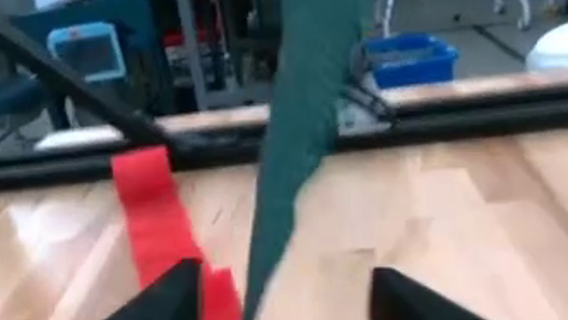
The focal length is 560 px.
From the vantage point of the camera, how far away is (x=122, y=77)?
2.209m

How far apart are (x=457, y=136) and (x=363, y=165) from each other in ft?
0.309

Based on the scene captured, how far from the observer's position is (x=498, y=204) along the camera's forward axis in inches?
16.32

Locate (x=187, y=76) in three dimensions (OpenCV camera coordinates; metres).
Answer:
(-0.455, -0.387, 2.572)

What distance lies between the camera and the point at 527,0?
4128 millimetres

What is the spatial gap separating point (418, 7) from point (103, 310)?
4467 millimetres

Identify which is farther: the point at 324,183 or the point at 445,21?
the point at 445,21

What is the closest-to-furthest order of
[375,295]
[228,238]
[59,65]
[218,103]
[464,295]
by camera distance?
[375,295] < [464,295] < [228,238] < [59,65] < [218,103]

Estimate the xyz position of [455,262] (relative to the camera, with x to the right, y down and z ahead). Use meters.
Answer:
(0.108, 0.065, 0.355)

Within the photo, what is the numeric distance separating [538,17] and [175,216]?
4181 millimetres

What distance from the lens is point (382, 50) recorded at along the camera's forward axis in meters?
2.095

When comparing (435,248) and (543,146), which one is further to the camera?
(543,146)

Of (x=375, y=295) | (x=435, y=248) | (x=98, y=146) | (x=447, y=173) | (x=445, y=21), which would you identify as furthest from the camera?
(x=445, y=21)

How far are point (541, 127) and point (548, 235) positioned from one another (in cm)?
17.9

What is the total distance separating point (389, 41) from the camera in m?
2.171

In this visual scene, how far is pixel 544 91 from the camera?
0.557m

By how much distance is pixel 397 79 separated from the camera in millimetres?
1836

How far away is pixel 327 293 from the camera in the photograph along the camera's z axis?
343 millimetres

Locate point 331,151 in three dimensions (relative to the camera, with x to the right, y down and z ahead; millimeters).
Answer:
(43, -7, 534)

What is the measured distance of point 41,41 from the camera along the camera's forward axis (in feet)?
7.097

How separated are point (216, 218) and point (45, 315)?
0.502 feet

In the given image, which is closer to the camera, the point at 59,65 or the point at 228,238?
the point at 228,238

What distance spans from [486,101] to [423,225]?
21.3 cm
